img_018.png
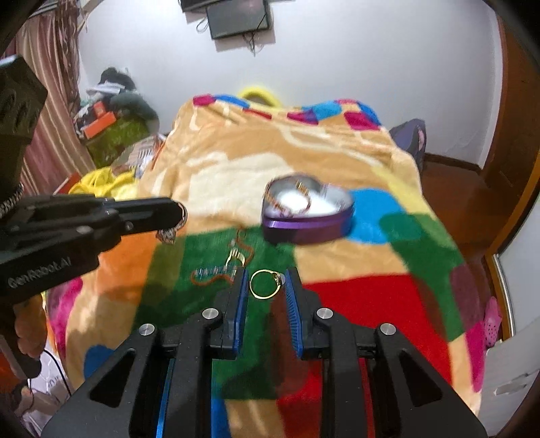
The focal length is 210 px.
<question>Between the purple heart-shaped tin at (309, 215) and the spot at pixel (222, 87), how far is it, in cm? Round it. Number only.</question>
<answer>149</answer>
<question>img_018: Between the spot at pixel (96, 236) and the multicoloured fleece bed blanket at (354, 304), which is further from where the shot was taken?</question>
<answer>multicoloured fleece bed blanket at (354, 304)</answer>
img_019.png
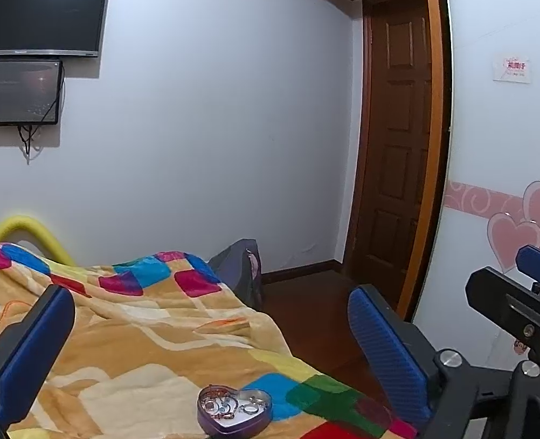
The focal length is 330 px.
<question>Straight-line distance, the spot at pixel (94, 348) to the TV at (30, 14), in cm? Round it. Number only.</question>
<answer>138</answer>
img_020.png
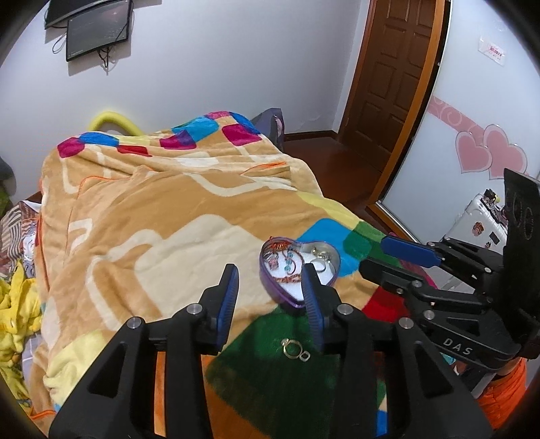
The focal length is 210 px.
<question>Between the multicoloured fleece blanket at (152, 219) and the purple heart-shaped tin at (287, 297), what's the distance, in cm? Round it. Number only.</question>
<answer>22</answer>
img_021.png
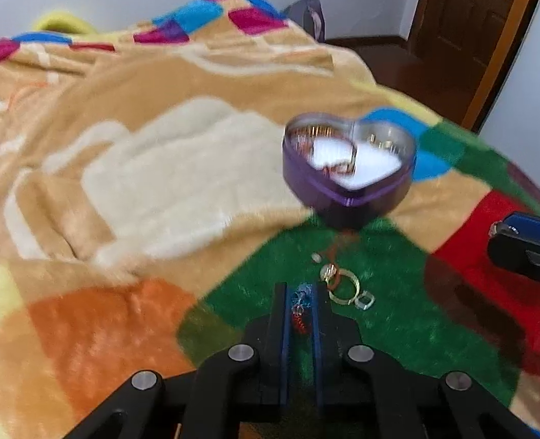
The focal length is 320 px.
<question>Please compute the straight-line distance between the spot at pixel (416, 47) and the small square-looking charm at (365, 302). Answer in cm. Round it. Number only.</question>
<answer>219</answer>
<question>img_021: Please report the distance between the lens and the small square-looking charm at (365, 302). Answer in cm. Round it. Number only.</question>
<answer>17</answer>
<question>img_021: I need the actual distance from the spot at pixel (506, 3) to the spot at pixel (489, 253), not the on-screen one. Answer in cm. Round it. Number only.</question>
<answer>183</answer>
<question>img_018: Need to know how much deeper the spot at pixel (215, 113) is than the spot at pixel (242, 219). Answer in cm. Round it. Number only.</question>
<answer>39</answer>
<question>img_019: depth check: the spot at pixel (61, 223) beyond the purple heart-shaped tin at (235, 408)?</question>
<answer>yes</answer>
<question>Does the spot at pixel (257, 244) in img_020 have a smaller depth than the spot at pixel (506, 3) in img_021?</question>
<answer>yes</answer>
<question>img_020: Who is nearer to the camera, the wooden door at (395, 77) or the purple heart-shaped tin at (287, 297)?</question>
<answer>purple heart-shaped tin</answer>
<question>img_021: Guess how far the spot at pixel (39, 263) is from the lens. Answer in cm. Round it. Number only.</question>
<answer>15</answer>
